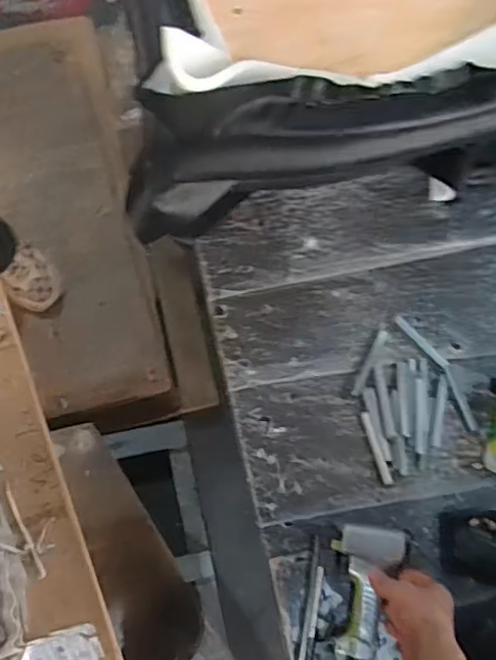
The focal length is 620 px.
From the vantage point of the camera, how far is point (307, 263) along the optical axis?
87.7cm

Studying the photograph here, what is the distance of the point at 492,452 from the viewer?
0.838 m

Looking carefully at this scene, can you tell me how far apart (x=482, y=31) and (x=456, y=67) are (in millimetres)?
41

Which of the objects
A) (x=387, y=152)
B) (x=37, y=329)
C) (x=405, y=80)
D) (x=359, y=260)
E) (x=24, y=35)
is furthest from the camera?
(x=24, y=35)

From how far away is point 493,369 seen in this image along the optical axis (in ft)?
2.886

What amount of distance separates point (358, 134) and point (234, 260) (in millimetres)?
243

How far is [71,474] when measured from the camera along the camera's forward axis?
3.970ft

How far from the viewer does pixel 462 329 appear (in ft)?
2.885

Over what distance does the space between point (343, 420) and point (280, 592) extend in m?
0.243

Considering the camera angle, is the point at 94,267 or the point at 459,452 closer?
the point at 459,452

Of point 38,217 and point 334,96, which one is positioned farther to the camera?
point 38,217

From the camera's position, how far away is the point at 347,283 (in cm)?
88.4

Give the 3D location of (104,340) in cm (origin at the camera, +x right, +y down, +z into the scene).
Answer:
(-31.8, 2.7, 137.8)

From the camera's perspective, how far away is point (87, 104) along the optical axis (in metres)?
1.490

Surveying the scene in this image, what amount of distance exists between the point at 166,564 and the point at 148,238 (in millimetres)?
713

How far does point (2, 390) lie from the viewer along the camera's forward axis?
51.3cm

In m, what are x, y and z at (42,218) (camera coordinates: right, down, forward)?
(-0.459, -0.244, 1.411)

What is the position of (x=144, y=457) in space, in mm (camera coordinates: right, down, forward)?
(-244, 302, 1433)

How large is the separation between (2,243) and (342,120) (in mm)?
833

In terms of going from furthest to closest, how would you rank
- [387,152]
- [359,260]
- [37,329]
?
[37,329], [359,260], [387,152]

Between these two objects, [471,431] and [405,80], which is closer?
[405,80]

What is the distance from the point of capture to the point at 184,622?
1157 millimetres

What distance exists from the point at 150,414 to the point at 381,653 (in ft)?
2.618
